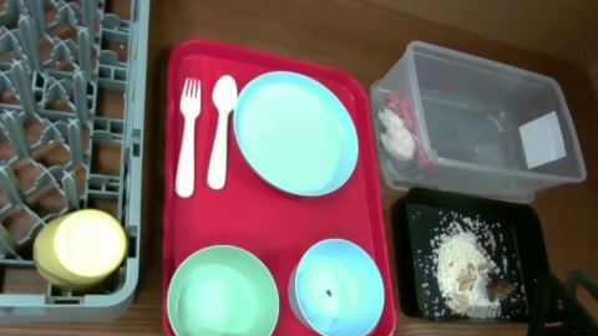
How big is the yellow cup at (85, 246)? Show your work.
True span ≈ 7.5 cm
Endpoints: (39, 270), (122, 228)
Span in the image = √((122 - 39)² + (270 - 228)²) = 93 px
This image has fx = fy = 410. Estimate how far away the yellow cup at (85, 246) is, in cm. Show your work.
Depth = focal length × true span / span in the image = 410 × 7.5 / 93 = 33.1 cm
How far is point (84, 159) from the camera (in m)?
0.44
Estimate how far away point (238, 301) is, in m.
0.47
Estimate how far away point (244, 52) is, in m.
0.55
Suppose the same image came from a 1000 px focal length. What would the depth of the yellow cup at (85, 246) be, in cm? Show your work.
Depth = focal length × true span / span in the image = 1000 × 7.5 / 93 = 80.6 cm
